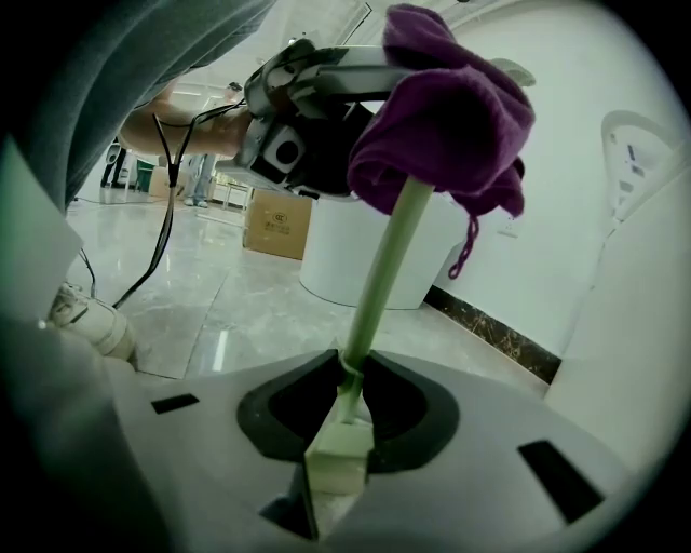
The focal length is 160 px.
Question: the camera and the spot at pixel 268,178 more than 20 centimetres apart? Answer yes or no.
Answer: no

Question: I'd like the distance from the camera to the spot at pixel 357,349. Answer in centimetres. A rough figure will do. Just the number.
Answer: 8

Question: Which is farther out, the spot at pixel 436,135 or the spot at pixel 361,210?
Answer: spot at pixel 361,210

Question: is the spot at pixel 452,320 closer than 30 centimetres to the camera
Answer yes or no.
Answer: no

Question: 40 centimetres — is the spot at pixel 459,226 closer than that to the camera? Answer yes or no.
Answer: no

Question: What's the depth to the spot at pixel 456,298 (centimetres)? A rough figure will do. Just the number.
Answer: 64

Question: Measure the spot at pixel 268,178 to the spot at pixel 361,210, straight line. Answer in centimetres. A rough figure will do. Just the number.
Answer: 28

